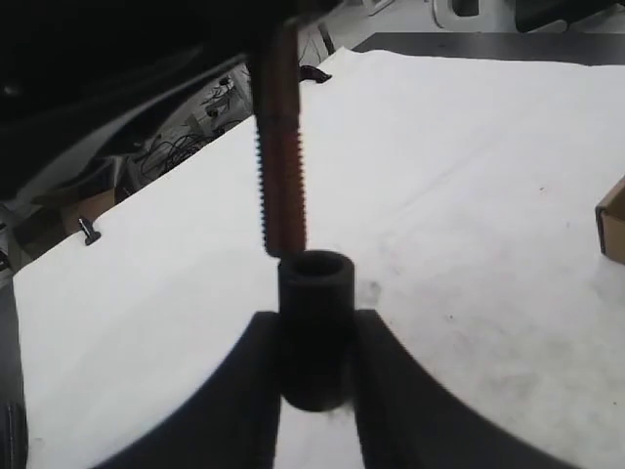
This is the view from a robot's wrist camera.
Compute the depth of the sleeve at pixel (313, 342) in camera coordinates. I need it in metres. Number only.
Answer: 0.104
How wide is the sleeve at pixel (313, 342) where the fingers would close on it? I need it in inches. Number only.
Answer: 0.7
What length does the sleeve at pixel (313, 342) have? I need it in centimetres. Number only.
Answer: 3.6
